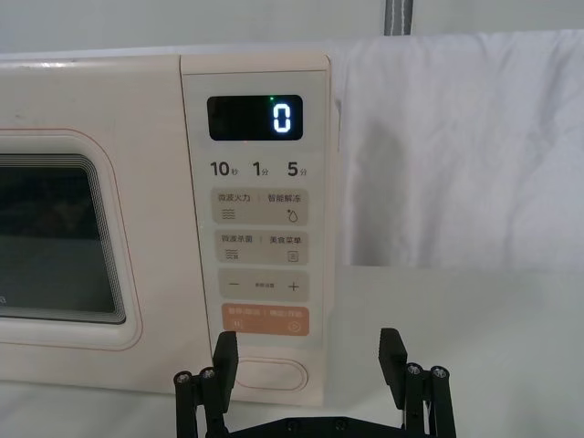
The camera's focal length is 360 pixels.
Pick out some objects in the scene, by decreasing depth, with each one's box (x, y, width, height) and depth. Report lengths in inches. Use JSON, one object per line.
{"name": "white cloth", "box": [336, 31, 248, 240], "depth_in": 20.6}
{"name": "cream microwave oven", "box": [0, 52, 338, 352], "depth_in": 8.8}

